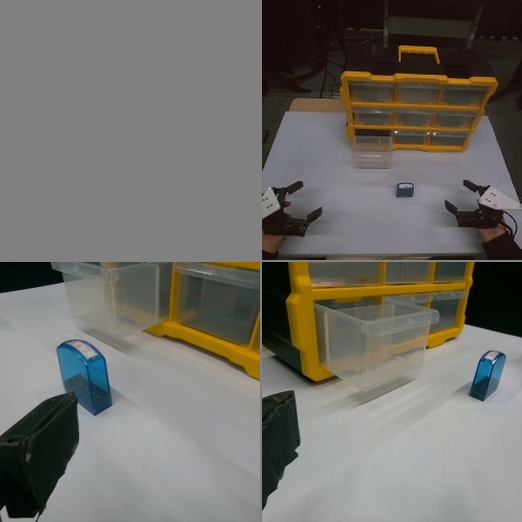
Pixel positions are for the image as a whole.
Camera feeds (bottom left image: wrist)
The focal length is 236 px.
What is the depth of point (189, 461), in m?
0.18
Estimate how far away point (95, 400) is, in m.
0.21
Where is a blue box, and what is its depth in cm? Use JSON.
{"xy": [85, 377], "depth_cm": 19.4}
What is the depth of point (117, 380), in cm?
26.0
